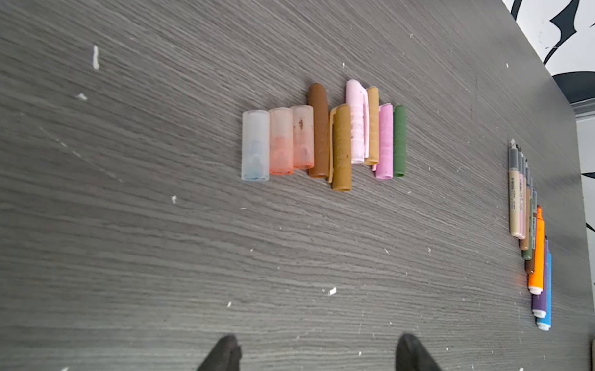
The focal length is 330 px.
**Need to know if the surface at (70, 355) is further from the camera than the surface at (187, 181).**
Nope

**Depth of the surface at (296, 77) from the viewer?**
~0.220 meters

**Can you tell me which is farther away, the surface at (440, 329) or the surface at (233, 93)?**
The surface at (440, 329)

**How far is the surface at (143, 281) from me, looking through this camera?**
~0.154 meters

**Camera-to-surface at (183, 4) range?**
~0.177 meters

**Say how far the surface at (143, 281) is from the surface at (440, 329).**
~0.253 meters

